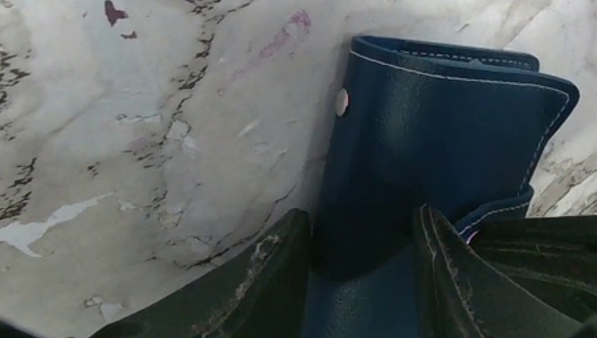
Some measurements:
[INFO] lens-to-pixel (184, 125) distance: 126 millimetres
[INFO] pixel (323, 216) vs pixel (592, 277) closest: pixel (592, 277)
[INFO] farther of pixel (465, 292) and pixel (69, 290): pixel (69, 290)
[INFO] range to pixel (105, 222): 127 millimetres
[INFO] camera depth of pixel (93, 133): 118 millimetres
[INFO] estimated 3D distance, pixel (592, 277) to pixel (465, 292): 60 millimetres
